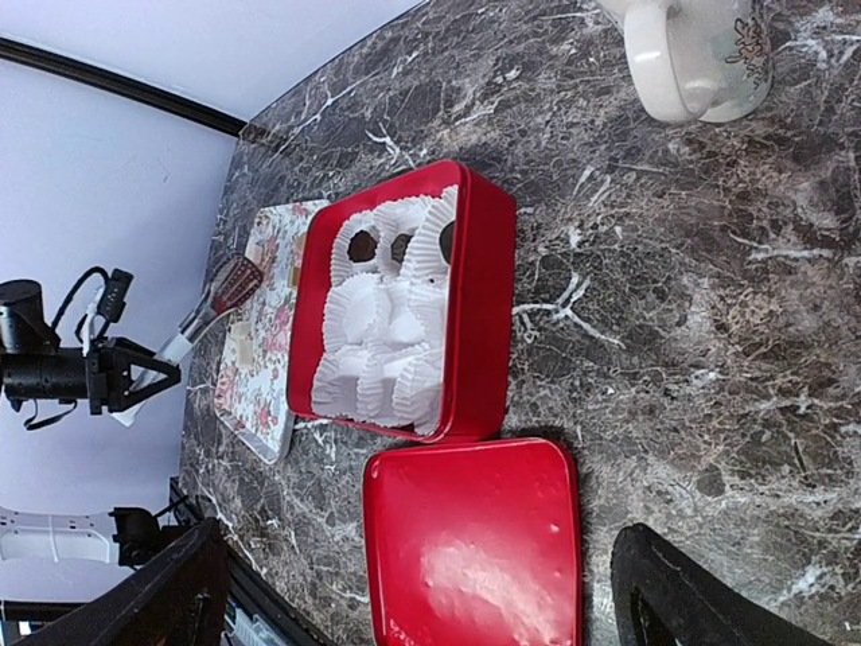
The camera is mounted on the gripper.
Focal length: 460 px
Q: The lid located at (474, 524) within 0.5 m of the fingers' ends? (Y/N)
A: Y
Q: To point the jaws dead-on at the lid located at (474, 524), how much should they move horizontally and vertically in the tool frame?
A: right: 0.037 m, down: 0.162 m
